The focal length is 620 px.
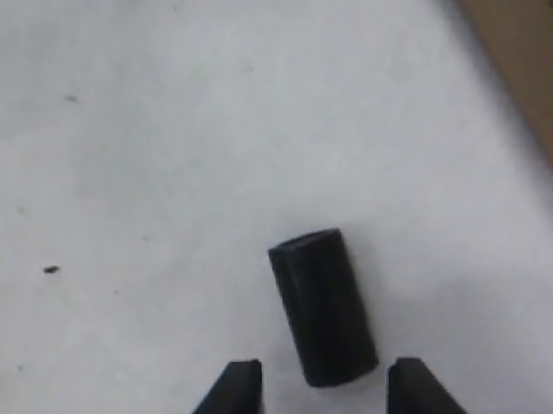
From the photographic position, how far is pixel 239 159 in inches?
6.18

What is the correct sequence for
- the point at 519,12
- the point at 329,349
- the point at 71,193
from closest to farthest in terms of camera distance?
1. the point at 519,12
2. the point at 329,349
3. the point at 71,193

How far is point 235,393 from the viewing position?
96mm

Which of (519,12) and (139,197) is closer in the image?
(519,12)

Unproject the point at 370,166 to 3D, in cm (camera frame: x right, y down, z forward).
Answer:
(2.3, -1.0, 15.2)

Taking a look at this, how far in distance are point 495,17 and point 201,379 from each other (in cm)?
11.3

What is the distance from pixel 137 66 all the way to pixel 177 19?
0.050 ft

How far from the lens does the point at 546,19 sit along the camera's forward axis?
0.104 meters

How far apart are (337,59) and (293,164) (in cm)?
2.8

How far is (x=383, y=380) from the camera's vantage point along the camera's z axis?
0.158 metres

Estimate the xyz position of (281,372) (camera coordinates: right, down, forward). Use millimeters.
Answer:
(1, 43, 162)

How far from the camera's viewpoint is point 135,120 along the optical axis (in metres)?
0.160

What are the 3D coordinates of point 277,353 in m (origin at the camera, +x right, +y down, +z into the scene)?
(0.000, 0.038, 0.161)

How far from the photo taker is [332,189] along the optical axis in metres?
0.154

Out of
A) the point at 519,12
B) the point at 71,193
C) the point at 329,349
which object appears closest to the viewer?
the point at 519,12

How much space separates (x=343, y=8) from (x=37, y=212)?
0.308ft

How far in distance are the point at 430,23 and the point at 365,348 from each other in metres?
0.079

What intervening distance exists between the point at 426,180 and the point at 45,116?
98 millimetres

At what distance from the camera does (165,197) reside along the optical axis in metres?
0.161

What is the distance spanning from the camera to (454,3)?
0.145 meters

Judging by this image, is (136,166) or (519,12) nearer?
(519,12)

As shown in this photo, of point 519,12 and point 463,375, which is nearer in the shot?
point 519,12

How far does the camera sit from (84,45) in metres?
0.160
